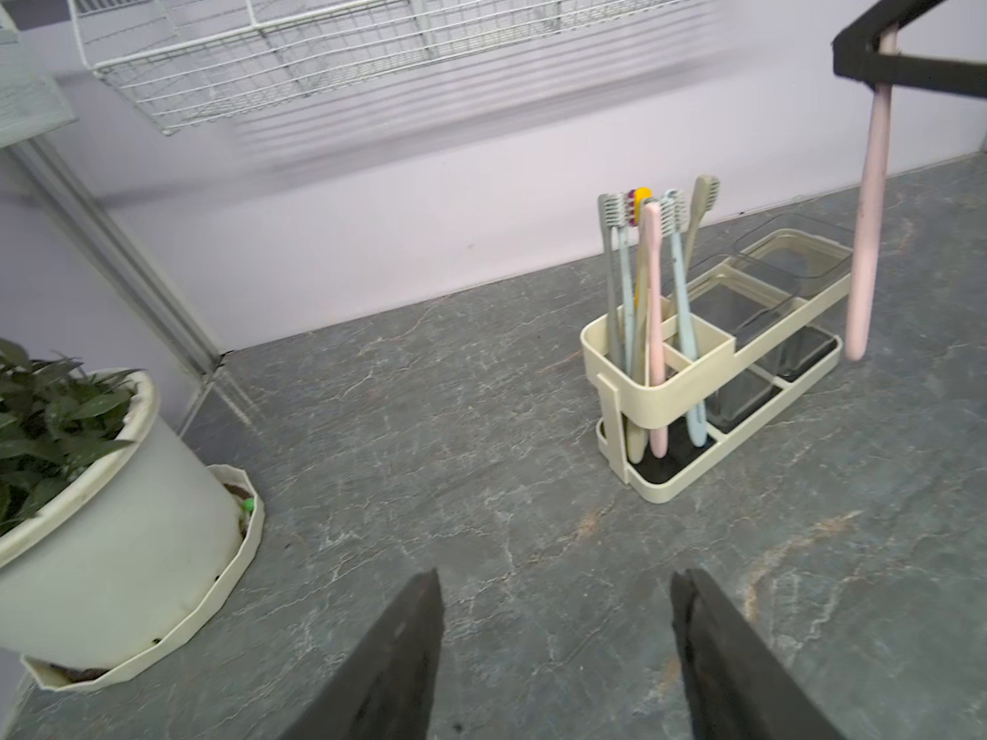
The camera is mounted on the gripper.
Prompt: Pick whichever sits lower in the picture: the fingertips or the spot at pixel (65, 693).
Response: the spot at pixel (65, 693)

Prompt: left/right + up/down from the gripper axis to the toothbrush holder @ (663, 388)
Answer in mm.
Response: right 69 mm, down 51 mm

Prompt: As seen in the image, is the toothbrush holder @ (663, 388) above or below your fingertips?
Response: above

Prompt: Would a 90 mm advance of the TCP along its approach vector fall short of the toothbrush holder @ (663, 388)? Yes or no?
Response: yes

